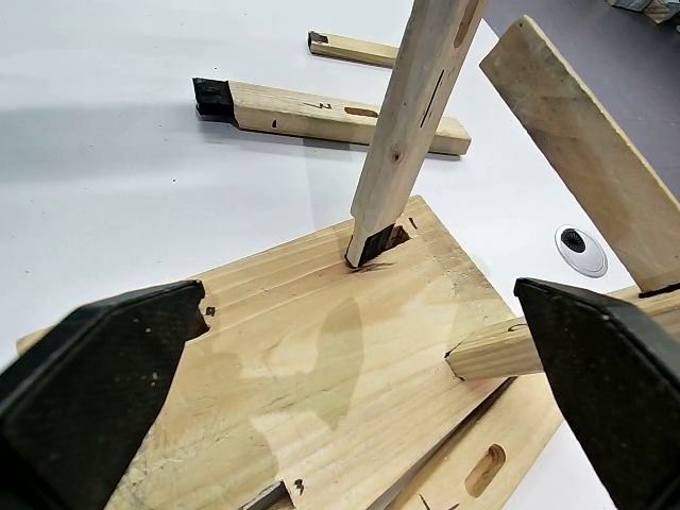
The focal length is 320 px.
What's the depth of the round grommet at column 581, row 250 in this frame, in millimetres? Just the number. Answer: 310
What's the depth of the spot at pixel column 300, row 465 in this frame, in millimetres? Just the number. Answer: 139
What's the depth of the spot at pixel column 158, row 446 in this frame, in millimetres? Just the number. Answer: 129
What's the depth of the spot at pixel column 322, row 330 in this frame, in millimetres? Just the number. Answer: 173
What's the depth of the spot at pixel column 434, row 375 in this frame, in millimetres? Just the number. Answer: 178
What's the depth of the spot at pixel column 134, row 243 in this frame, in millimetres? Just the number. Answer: 193
